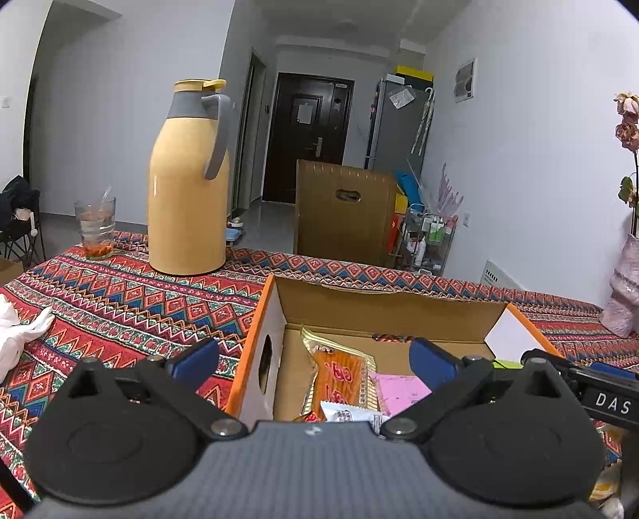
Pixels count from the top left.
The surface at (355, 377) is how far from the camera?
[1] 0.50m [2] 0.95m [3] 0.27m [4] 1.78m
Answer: 3
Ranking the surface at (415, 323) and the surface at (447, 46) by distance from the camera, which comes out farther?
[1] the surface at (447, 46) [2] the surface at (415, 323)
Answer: 1
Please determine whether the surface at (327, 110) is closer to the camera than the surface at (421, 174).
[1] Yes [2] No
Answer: 2
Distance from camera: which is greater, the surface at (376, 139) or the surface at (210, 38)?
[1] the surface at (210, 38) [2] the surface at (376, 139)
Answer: 2
